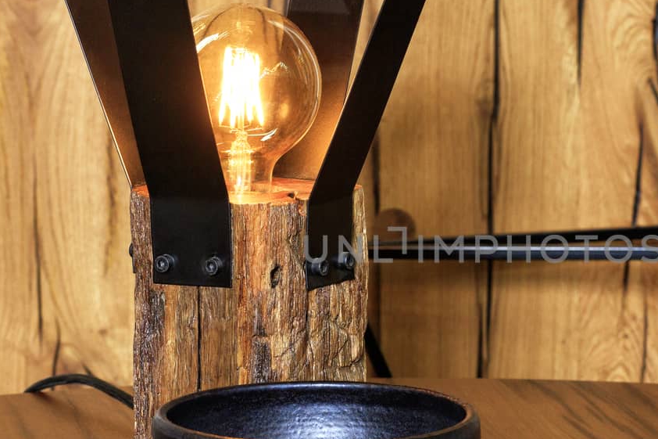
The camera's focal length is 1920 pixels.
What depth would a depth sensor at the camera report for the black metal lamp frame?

It's 116.7 centimeters away.

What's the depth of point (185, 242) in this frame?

117.9 centimeters, roughly.

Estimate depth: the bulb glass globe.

124.6 centimeters from the camera.

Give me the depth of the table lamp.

Its depth is about 126.6 centimeters.

